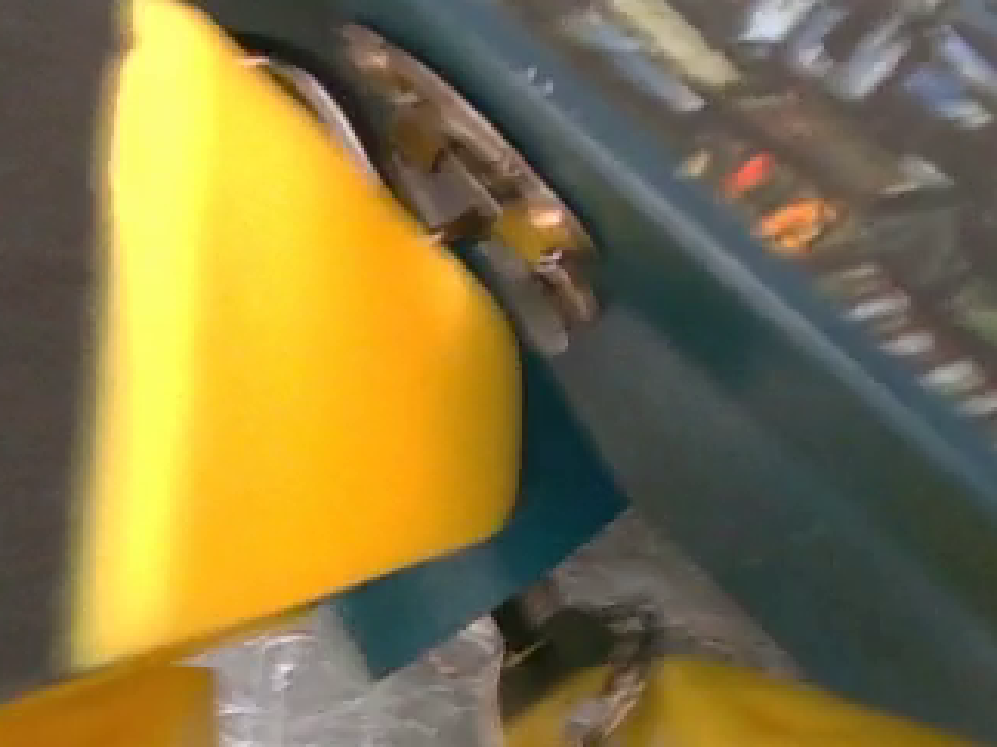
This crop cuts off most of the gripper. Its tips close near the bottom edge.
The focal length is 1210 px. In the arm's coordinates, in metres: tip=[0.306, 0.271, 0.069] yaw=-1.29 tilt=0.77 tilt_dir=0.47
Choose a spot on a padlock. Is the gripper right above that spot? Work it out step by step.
Padlock: pixel (569, 717)
Going straight down, the gripper lands at: (507, 690)
Error right in the picture ≈ 0.006 m
Error up in the picture ≈ -0.003 m
Picture right, in the arm's axes = (cos(yaw), sin(yaw)) = (cos(-1.29), sin(-1.29)) = (0.277, -0.961)
Picture up, in the arm's axes = (-sin(yaw), cos(yaw)) = (0.961, 0.277)
Move = error right · picture right + error up · picture up = 0.006 · (0.277, -0.961) + (-0.003) · (0.961, 0.277) = (-0.001, -0.007) m
Goal = tip + move = (0.306, 0.271) + (-0.001, -0.007) = (0.305, 0.264) m
Length of the move = √((-0.001)² + (-0.007)²) = 0.007 m
Lined up (within 0.02 m)? 0.007 < 0.02, so yes
